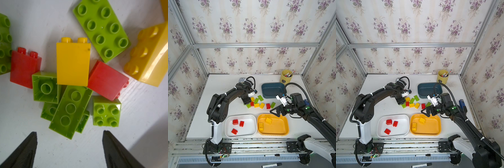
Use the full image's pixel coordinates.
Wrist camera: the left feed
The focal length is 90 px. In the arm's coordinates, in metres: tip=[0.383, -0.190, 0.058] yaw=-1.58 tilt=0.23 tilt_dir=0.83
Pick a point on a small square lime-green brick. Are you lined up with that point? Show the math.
Small square lime-green brick: at (106, 112)
Going straight down, the gripper lands at: (73, 118)
Error right in the image ~ 0.041 m
Error up in the image ~ 0.008 m
Image right, in the arm's axes = (cos(yaw), sin(yaw)) = (cos(-1.58), sin(-1.58)) = (-0.009, -1.000)
Image up, in the arm's axes = (-sin(yaw), cos(yaw)) = (1.000, -0.009)
Move = error right * image right + error up * image up = 0.041 * (-0.009, -1.000) + 0.008 * (1.000, -0.009) = (0.008, -0.041) m
Goal = tip + move = (0.383, -0.190) + (0.008, -0.041) = (0.391, -0.231) m
Distance to move = sqrt(0.008**2 + (-0.041)**2) = 0.042 m
Lined up (within 0.02 m)? 0.042 >= 0.02, so no
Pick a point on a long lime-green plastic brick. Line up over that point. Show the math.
Long lime-green plastic brick: at (70, 110)
Going straight down, the gripper lands at: (73, 118)
Error right in the image ~ -0.004 m
Error up in the image ~ 0.009 m
Image right, in the arm's axes = (cos(yaw), sin(yaw)) = (cos(-1.58), sin(-1.58)) = (-0.009, -1.000)
Image up, in the arm's axes = (-sin(yaw), cos(yaw)) = (1.000, -0.009)
Move = error right * image right + error up * image up = -0.004 * (-0.009, -1.000) + 0.009 * (1.000, -0.009) = (0.009, 0.004) m
Goal = tip + move = (0.383, -0.190) + (0.009, 0.004) = (0.392, -0.186) m
Distance to move = sqrt(0.009**2 + 0.004**2) = 0.010 m
Lined up before moving (within 0.02 m)? 0.010 < 0.02, so yes
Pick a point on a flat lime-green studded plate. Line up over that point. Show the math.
Flat lime-green studded plate: at (101, 29)
Going straight down, the gripper lands at: (73, 118)
Error right in the image ~ 0.026 m
Error up in the image ~ 0.096 m
Image right, in the arm's axes = (cos(yaw), sin(yaw)) = (cos(-1.58), sin(-1.58)) = (-0.009, -1.000)
Image up, in the arm's axes = (-sin(yaw), cos(yaw)) = (1.000, -0.009)
Move = error right * image right + error up * image up = 0.026 * (-0.009, -1.000) + 0.096 * (1.000, -0.009) = (0.096, -0.027) m
Goal = tip + move = (0.383, -0.190) + (0.096, -0.027) = (0.479, -0.217) m
Distance to move = sqrt(0.096**2 + (-0.027)**2) = 0.100 m
Lined up before moving (within 0.02 m)? 0.100 >= 0.02, so no
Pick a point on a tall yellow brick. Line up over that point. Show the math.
Tall yellow brick: at (72, 64)
Going straight down, the gripper lands at: (73, 118)
Error right in the image ~ 0.000 m
Error up in the image ~ 0.065 m
Image right, in the arm's axes = (cos(yaw), sin(yaw)) = (cos(-1.58), sin(-1.58)) = (-0.009, -1.000)
Image up, in the arm's axes = (-sin(yaw), cos(yaw)) = (1.000, -0.009)
Move = error right * image right + error up * image up = 0.000 * (-0.009, -1.000) + 0.065 * (1.000, -0.009) = (0.065, -0.001) m
Goal = tip + move = (0.383, -0.190) + (0.065, -0.001) = (0.448, -0.191) m
Distance to move = sqrt(0.065**2 + (-0.001)**2) = 0.065 m
Lined up before moving (within 0.02 m)? 0.065 >= 0.02, so no
